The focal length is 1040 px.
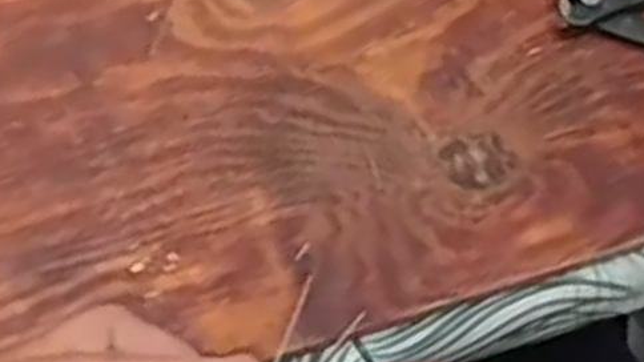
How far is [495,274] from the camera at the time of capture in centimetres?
44.8

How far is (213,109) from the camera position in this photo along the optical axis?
1.587ft

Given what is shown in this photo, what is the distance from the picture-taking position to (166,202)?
46.5cm

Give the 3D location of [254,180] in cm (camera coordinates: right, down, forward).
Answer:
(-2.9, 0.0, 47.0)

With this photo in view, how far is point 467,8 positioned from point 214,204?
152mm

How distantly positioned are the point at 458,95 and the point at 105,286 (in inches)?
6.94

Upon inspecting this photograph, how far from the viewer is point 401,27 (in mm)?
491

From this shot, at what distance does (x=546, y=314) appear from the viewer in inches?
18.34

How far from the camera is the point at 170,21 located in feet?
1.642

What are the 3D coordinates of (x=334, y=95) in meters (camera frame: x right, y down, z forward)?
(0.006, -0.040, 0.483)

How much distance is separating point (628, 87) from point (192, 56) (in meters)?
0.207

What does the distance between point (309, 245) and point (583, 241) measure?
121mm

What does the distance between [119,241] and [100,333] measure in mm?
112

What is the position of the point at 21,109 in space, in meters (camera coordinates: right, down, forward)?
(-0.135, -0.033, 0.489)

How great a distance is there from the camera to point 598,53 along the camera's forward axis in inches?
19.17

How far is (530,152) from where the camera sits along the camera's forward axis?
47.2 cm

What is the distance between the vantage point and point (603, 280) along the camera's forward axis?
0.464 m

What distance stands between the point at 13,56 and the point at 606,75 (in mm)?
278
